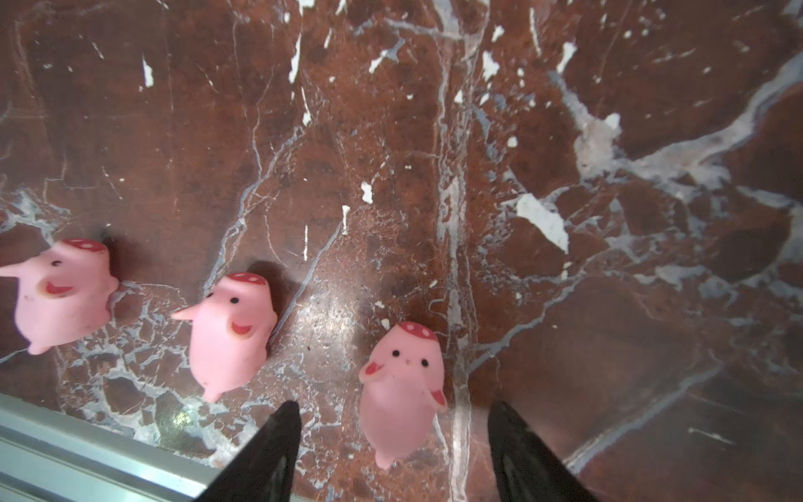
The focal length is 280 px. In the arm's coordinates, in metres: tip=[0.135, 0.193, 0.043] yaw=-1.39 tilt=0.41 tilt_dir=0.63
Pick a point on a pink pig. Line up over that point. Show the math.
Pink pig: at (402, 400)
Going straight down, the gripper lands at: (392, 396)
Offset right in the picture: about 0.004 m
Offset up in the picture: about -0.001 m
Picture right, in the arm's axes = (cos(yaw), sin(yaw)) = (cos(-1.39), sin(-1.39)) = (0.180, -0.984)
Picture up, in the arm's axes = (-sin(yaw), cos(yaw)) = (0.984, 0.180)
Move = offset right * picture right + offset up * picture up = 0.004 * (0.180, -0.984) + (-0.001) * (0.984, 0.180) = (0.000, -0.004) m
Goal = tip + move = (0.135, 0.193) + (0.000, -0.004) = (0.135, 0.189) m
Distance to move = sqrt(0.000^2 + (-0.004)^2) = 0.004 m
Lined up already (within 0.02 m)? 0.004 < 0.02, so yes
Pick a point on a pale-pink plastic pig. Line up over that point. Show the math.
Pale-pink plastic pig: at (68, 283)
Going straight down, the gripper lands at: (392, 396)
Offset right in the picture: about -0.147 m
Offset up in the picture: about 0.034 m
Picture right, in the arm's axes = (cos(yaw), sin(yaw)) = (cos(-1.39), sin(-1.39)) = (0.180, -0.984)
Picture up, in the arm's axes = (-sin(yaw), cos(yaw)) = (0.984, 0.180)
Move = offset right * picture right + offset up * picture up = -0.147 * (0.180, -0.984) + 0.034 * (0.984, 0.180) = (0.007, 0.151) m
Goal = tip + move = (0.135, 0.193) + (0.007, 0.151) = (0.142, 0.344) m
Distance to move = sqrt(0.007^2 + 0.151^2) = 0.151 m
Lined up already (within 0.02 m)? 0.151 >= 0.02, so no
